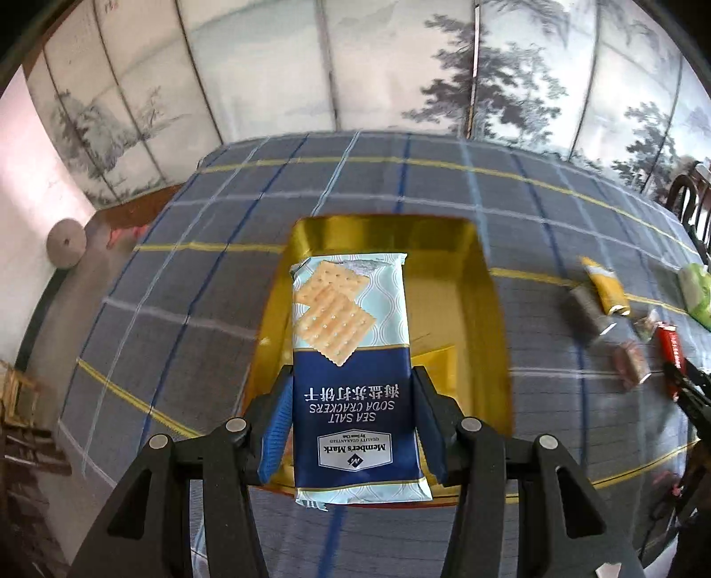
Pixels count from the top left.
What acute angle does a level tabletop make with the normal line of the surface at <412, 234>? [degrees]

2°

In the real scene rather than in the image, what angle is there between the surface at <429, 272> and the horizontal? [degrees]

1°

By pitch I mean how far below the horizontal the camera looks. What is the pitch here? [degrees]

54°

